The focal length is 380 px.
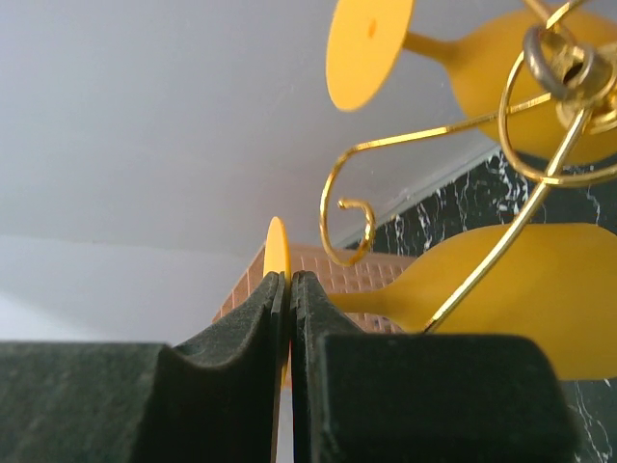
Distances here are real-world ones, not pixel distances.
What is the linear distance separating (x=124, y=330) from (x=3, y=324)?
21.3 cm

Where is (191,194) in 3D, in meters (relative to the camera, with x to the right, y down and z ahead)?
(-0.211, -0.073, 0.678)

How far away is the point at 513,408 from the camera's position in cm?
3.1

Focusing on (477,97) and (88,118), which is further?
(88,118)

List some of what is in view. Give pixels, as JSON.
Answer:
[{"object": "yellow wine glass", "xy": [511, 289]}]

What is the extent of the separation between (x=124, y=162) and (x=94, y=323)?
395 mm

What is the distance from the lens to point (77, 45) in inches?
15.27

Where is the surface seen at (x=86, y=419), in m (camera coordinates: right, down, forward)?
(-0.018, 0.015, 0.030)

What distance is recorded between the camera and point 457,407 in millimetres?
31

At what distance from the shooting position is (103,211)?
72.6 cm

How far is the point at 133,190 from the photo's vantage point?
25.89 inches

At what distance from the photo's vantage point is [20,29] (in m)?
0.370

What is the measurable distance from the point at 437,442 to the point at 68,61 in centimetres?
50.6

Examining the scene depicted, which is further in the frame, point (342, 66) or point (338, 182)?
point (338, 182)

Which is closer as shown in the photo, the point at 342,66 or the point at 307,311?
the point at 307,311

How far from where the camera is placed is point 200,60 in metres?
0.408

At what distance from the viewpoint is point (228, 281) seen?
93.6 cm

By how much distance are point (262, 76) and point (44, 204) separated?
52.5cm
